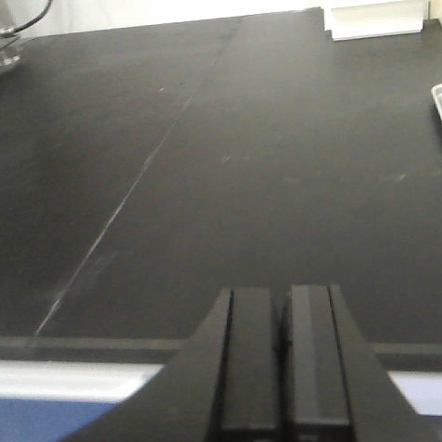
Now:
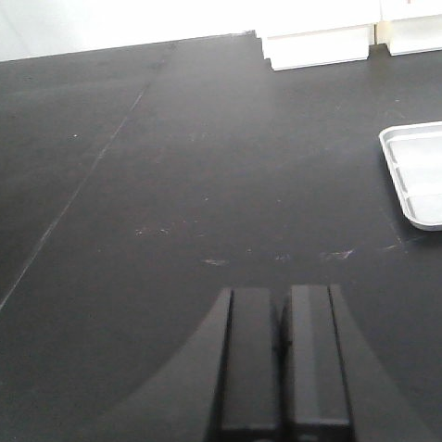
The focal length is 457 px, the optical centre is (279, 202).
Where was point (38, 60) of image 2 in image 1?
[118, 31]
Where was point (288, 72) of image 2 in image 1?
[347, 42]
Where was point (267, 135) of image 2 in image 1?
[329, 91]
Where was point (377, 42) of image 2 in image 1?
[430, 17]
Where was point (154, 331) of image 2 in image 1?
[244, 223]
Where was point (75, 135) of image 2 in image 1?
[161, 89]
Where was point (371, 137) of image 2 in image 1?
[422, 94]
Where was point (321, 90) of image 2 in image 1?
[378, 56]
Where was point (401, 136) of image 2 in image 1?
out of view
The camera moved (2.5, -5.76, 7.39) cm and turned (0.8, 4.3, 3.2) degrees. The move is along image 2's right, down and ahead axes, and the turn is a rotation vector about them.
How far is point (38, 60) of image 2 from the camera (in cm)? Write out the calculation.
In image 1: (118, 31)
Lens distortion: small
With the camera's turn undone = (118, 31) rotated by (-0.8, -4.3, -3.2) degrees = (70, 44)
Disparity in x = 70 - 38 = 32 px
Pixels from centre = 70 - 279 = -209 px
Depth = (focal length · move right - pixels from centre · move ahead) / disparity = (457 · 2.5 - (-209) · 7.39) / 32 = (1142.5 - (-1544.51)) / 32 = 2687.01 / 32 = 84.0 cm
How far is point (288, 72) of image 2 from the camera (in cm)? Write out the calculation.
In image 1: (347, 42)
Lens distortion: small
With the camera's turn undone = (347, 42) rotated by (-0.8, -4.3, -3.2) degrees = (303, 48)
Disparity in y = 48 - 72 = -24 px
Pixels from centre = 48 - 202 = -154 px
Depth = (focal length · move down - pixels from centre · move ahead) / disparity = (457 · (-5.76) - (-154) · 7.39) / (-24) = (-2632.32 - (-1138.06)) / (-24) = -1494.26 / (-24) = 62.3 cm
